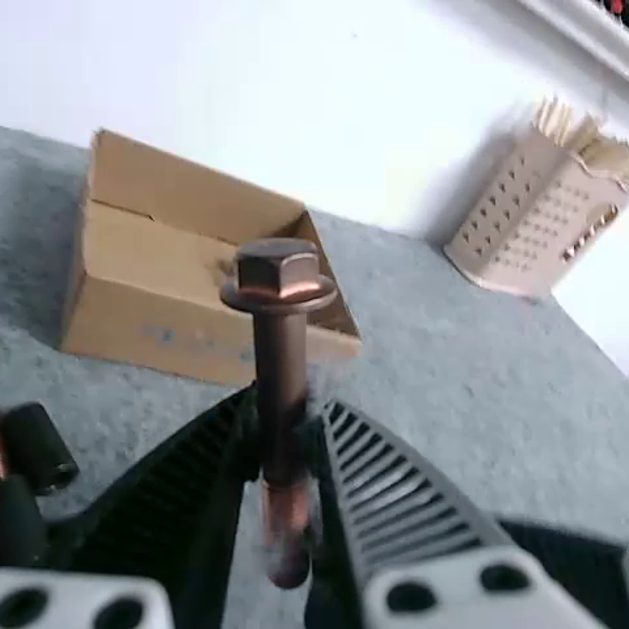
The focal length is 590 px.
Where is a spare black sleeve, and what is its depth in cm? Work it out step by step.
Pixel: (41, 447)
Endpoints: (14, 407), (55, 489)
Size in the image = √((55 - 14)² + (489 - 407)²) = 92 px
True size ≈ 3.6 cm
Distance from the camera = focal length · true size / size in the image = 590 · 3.6 / 92 = 23.1 cm
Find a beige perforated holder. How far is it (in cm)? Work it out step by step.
Pixel: (533, 211)
Endpoints: (493, 288), (581, 161)
Size in the image = √((581 - 493)² + (288 - 161)²) = 155 px
True size ≈ 14.0 cm
Distance from the camera = focal length · true size / size in the image = 590 · 14.0 / 155 = 53.3 cm
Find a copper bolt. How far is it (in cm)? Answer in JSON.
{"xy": [278, 278], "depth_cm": 10.0}
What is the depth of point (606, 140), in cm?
54.9
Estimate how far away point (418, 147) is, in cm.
53.6
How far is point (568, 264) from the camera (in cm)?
59.8
